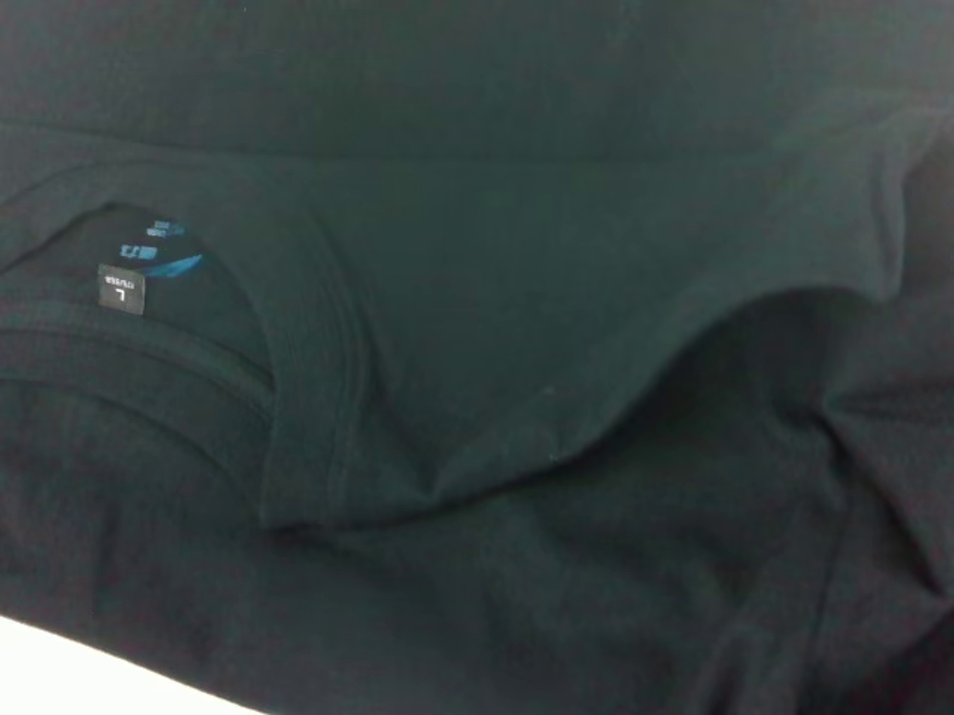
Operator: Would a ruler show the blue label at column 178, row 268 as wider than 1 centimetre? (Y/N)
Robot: Y
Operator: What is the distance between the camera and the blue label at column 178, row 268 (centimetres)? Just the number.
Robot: 30.3
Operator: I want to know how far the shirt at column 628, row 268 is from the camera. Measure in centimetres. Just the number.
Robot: 25.2
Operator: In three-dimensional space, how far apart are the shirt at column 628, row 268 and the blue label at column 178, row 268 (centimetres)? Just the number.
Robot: 15.1
